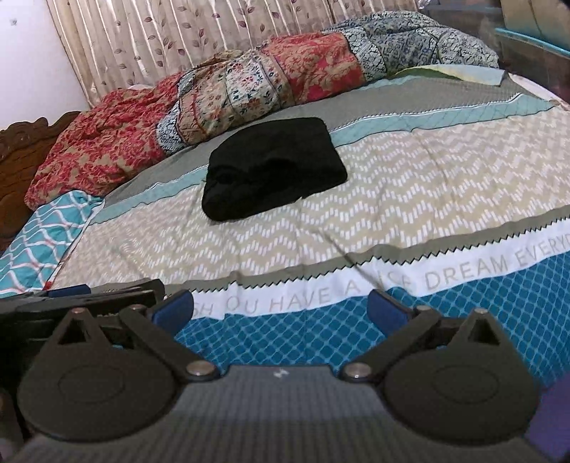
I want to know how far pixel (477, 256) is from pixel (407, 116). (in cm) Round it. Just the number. 37
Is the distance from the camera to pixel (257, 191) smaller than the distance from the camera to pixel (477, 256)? No
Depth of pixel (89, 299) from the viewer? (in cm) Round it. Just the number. 12
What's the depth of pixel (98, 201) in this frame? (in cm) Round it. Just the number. 78
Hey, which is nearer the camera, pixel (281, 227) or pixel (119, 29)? pixel (281, 227)
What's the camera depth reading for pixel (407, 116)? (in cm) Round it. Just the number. 46
